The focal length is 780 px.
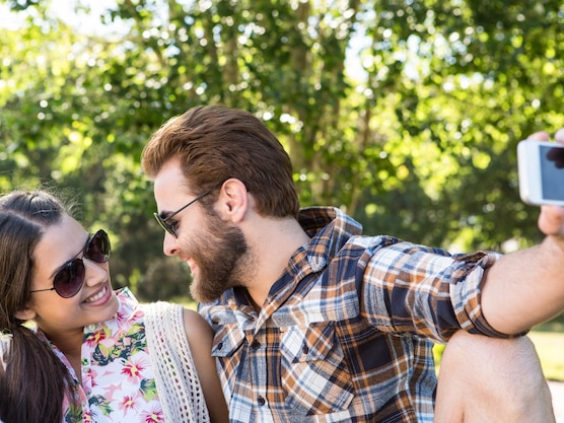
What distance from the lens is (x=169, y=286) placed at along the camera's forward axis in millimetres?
21438

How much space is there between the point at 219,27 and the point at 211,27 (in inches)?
3.0

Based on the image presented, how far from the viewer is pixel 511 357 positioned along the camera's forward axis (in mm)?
2200

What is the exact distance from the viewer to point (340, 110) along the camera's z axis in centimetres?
814

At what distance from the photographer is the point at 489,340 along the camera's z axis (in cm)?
221

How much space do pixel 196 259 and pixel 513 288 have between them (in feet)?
4.35

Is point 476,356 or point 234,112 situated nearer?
point 476,356

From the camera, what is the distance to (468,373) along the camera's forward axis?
2.27 m

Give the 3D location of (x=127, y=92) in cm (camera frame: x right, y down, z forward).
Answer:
(-118, -90, 590)

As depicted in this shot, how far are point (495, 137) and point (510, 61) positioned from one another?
2.04 metres

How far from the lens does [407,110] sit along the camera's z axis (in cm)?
662

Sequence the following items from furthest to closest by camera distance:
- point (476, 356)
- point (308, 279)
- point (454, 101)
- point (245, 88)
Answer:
point (454, 101) > point (245, 88) > point (308, 279) > point (476, 356)

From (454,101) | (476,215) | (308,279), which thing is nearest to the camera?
(308,279)

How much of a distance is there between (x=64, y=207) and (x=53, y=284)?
0.34 metres

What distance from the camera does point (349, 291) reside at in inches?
101

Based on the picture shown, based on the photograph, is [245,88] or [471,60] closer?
[245,88]

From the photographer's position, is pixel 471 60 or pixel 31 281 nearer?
pixel 31 281

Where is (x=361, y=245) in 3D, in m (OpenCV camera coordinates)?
(0.27, 0.12, 2.63)

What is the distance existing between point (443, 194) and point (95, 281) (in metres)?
22.1

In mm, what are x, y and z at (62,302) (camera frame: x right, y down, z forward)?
(-822, 342, 2898)

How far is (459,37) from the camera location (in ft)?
22.3

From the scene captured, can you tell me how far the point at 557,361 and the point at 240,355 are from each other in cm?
820

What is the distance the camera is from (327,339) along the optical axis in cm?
263
